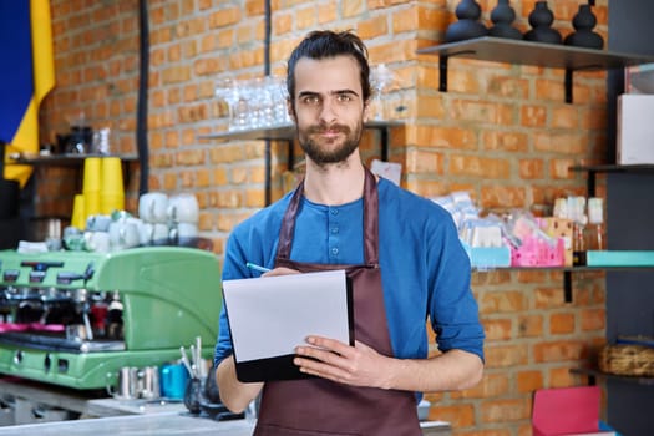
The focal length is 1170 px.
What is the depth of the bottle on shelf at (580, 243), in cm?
402.3
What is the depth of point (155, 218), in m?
4.609
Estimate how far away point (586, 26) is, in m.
3.895
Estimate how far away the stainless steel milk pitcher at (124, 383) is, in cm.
420.3
